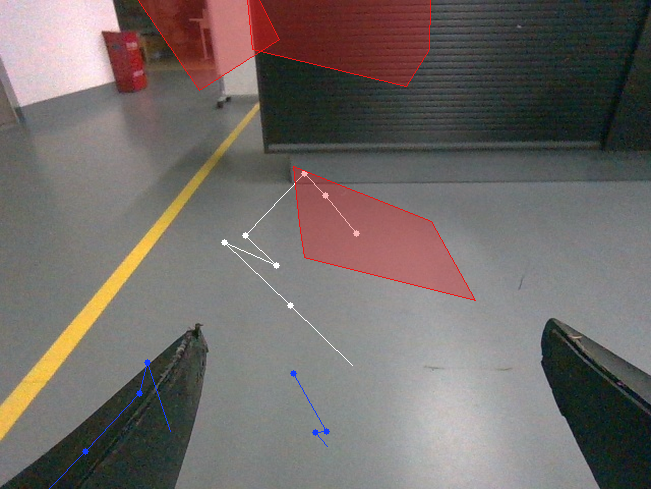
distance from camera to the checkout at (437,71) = 1.52 m.
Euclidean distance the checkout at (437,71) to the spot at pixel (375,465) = 1.37 m.
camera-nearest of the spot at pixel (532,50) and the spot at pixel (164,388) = The spot at pixel (164,388).
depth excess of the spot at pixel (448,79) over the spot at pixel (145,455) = 1.46 m.
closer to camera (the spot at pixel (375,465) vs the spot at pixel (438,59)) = The spot at pixel (375,465).
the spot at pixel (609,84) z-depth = 1.50 m.
